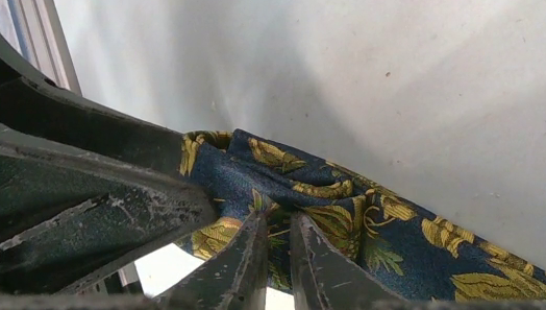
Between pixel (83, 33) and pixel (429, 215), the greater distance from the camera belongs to pixel (83, 33).
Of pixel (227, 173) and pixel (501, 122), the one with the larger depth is pixel (227, 173).
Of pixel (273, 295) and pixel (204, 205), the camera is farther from pixel (273, 295).
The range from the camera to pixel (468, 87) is 12.6 cm.
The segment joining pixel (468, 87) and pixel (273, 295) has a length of 12.1 cm.
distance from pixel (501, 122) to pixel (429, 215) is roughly 3.3 cm
